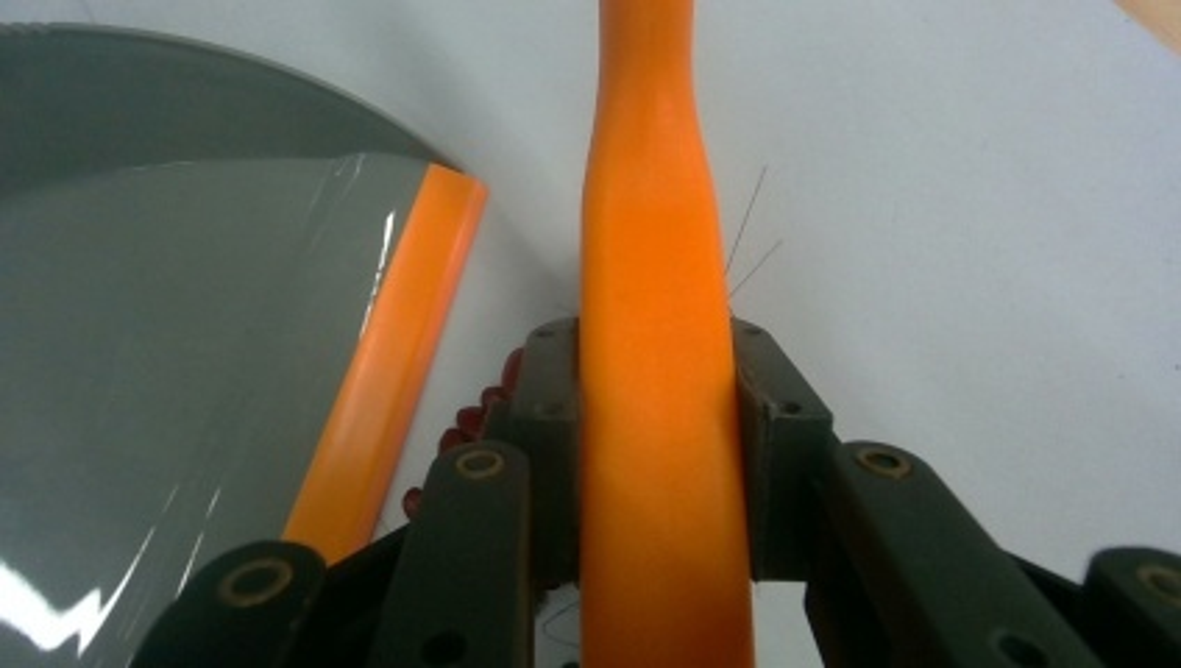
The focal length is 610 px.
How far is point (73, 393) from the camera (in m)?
0.143
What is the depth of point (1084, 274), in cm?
18.1
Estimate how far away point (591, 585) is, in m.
0.077
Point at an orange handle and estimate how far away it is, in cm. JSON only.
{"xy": [667, 566], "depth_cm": 7.6}
